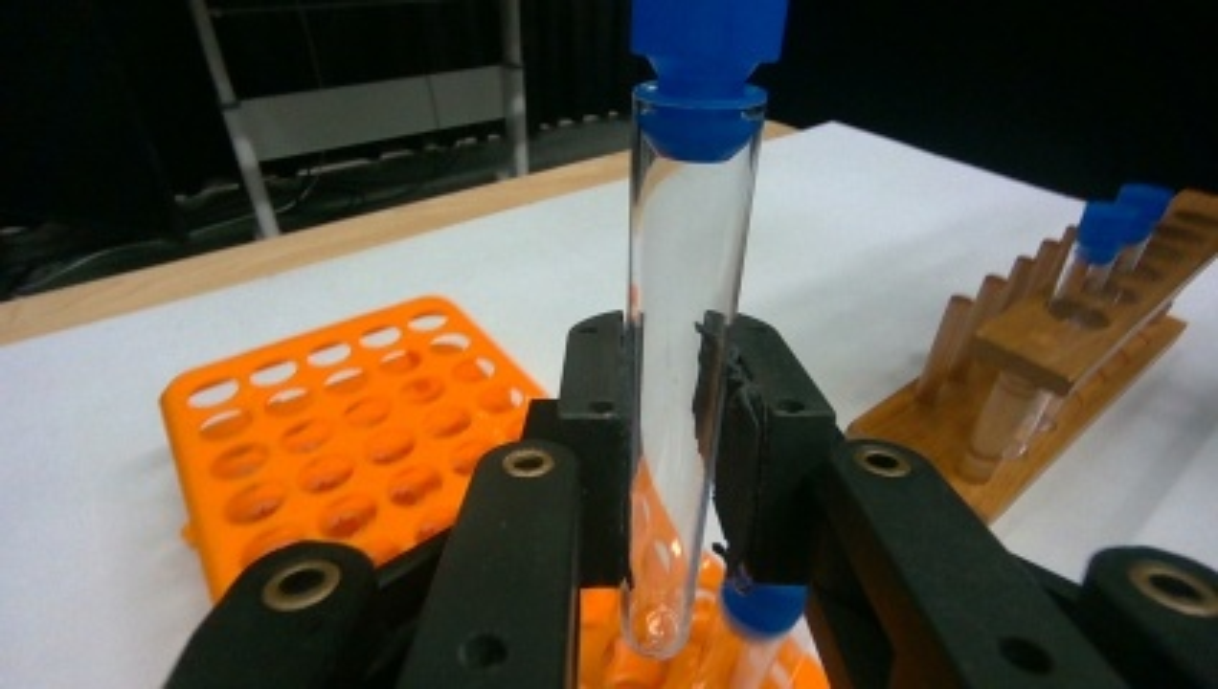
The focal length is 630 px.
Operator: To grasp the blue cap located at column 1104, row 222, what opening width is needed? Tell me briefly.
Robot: That'd be about 0.6 in.
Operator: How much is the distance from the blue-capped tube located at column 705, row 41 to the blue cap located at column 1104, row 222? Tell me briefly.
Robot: 9.3 in
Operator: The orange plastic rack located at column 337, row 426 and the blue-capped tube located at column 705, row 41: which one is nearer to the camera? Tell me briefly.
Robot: Should be the blue-capped tube.
